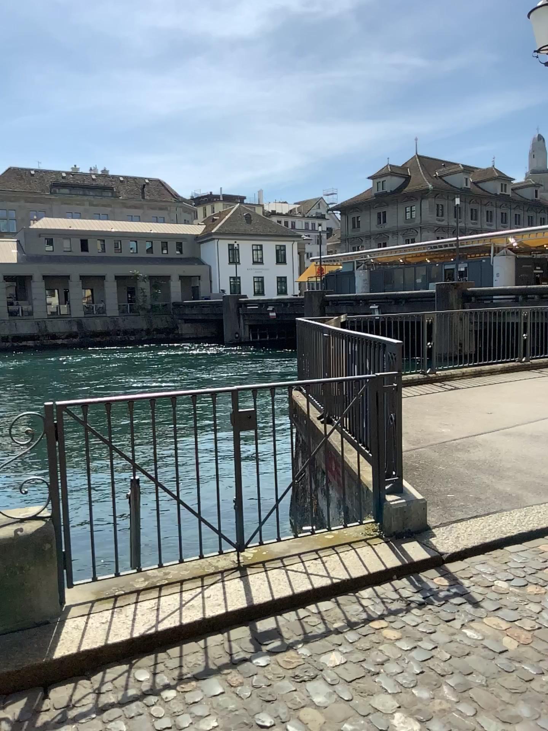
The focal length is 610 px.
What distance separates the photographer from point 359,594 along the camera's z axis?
3148 millimetres

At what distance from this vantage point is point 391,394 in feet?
13.2

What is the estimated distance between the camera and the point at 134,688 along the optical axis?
8.16 feet

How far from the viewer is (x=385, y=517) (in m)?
3.89

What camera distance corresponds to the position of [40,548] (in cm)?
294

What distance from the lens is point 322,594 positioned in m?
3.17

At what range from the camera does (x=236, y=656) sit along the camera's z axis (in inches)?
104

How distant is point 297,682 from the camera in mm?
2439

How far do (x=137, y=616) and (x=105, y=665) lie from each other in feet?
1.16

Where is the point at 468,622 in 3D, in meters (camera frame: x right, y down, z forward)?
(0.88, 1.19, 2.78)

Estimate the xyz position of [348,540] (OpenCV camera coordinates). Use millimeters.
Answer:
(453, 1093, 3768)

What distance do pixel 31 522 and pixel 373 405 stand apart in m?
2.17

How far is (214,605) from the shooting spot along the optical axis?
310cm

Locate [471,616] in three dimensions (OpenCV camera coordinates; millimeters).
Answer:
(911, 1179, 2828)
